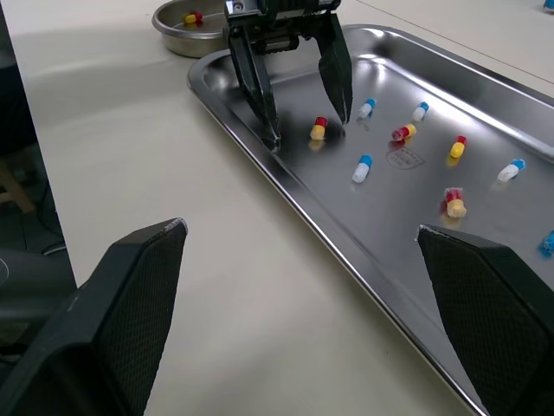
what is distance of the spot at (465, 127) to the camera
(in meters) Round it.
0.26 m
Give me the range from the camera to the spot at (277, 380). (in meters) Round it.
0.13 m
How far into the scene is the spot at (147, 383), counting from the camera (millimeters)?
70 mm
